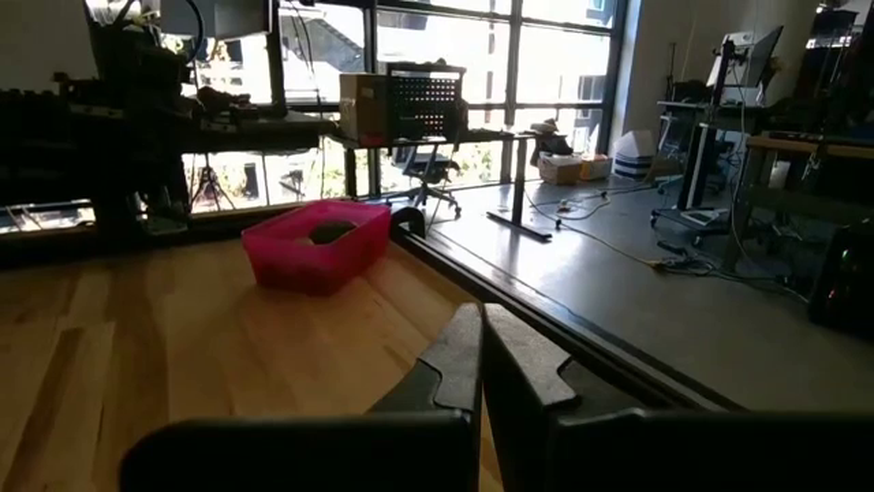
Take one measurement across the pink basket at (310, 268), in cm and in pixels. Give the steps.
True size ≈ 19.2 cm
Edges: (254, 275), (389, 222)
Size in the image = √((389 − 254)² + (275 − 222)²) = 145 px
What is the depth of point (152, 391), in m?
0.356
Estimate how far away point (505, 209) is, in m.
4.029
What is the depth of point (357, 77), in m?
2.383
